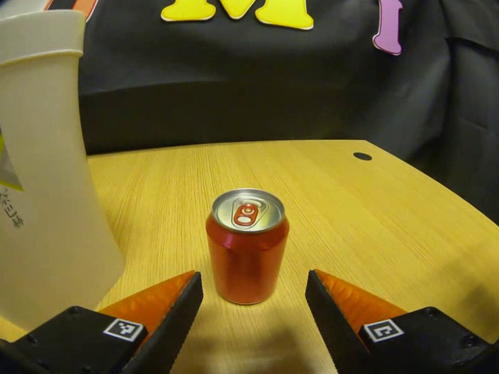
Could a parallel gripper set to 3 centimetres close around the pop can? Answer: no
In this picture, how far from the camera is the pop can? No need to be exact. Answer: around 14 centimetres
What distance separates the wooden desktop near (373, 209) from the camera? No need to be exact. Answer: around 33 centimetres
